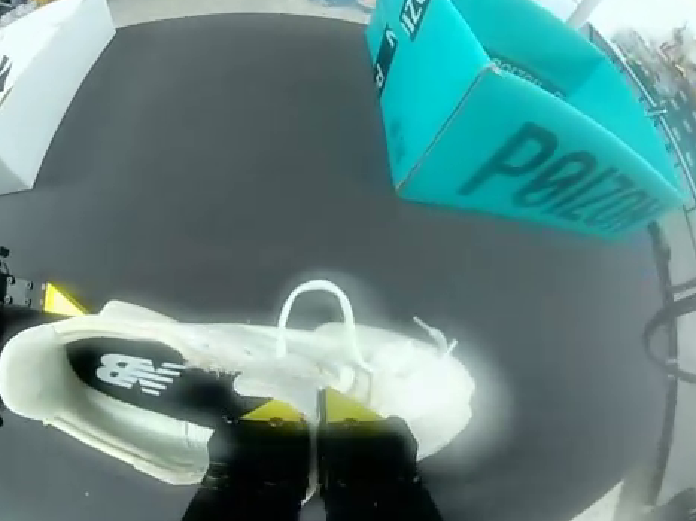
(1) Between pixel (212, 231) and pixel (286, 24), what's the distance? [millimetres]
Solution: 321 millimetres.
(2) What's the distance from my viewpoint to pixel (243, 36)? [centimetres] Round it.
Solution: 31 centimetres.
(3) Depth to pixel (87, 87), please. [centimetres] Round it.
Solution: 25 centimetres.
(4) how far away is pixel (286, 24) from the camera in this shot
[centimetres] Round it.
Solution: 34 centimetres.
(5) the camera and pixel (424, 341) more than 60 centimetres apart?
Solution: No.
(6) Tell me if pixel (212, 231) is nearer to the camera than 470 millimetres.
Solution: Yes.
